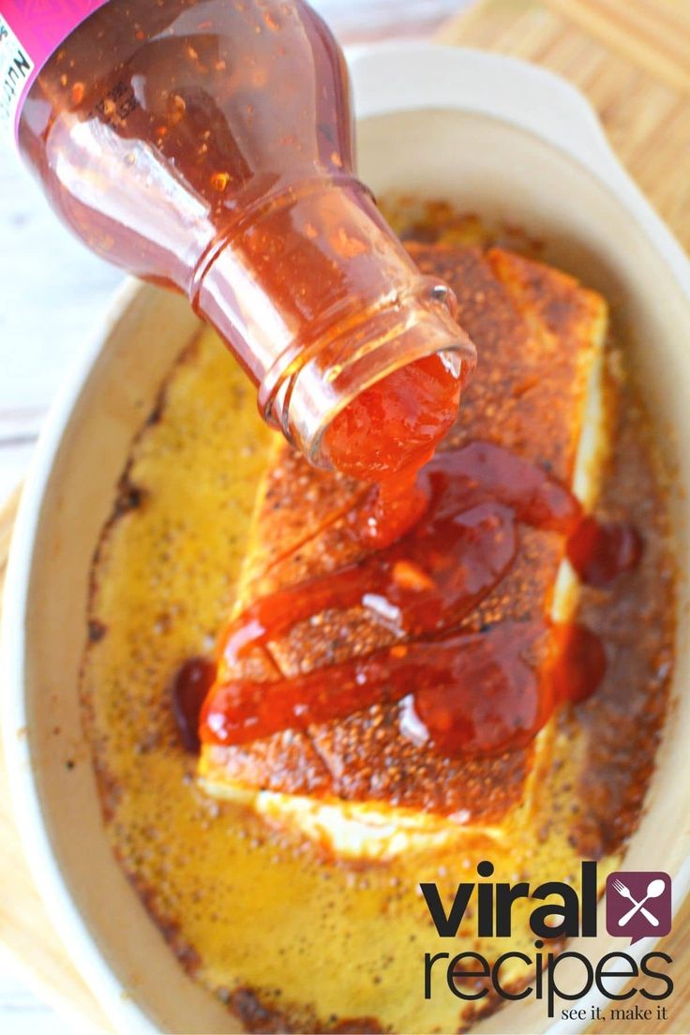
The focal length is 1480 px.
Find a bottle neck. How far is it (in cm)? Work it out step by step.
Pixel: (322, 305)
Edge pixels: (244, 213), (461, 381)
Size in the image = sqrt((461 - 244)^2 + (381 - 213)^2) = 274 px
Real size: about 4.2 cm
Depth = focal length * real size / size in the image = 1480 * 4.2 / 274 = 22.7 cm
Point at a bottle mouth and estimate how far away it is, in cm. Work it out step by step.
Pixel: (362, 364)
Edge pixels: (267, 419), (456, 307)
Size in the image = sqrt((456 - 267)^2 + (419 - 307)^2) = 220 px
Real size: about 3.3 cm
Depth = focal length * real size / size in the image = 1480 * 3.3 / 220 = 22.2 cm
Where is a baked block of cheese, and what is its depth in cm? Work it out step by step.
Pixel: (310, 541)
Edge pixels: (322, 844), (550, 268)
Size in the image = sqrt((550 - 322)^2 + (844 - 268)^2) = 619 px
Real size: about 12.0 cm
Depth = focal length * real size / size in the image = 1480 * 12.0 / 619 = 28.7 cm
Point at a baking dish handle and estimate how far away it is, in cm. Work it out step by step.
Pixel: (481, 95)
Edge pixels: (347, 52), (603, 131)
Size in the image = sqrt((603 - 347)^2 + (131 - 52)^2) = 268 px
Real size: about 5.4 cm
Depth = focal length * real size / size in the image = 1480 * 5.4 / 268 = 29.8 cm
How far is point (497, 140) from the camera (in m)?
0.301
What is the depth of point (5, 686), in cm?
27.2
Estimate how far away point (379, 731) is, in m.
0.274
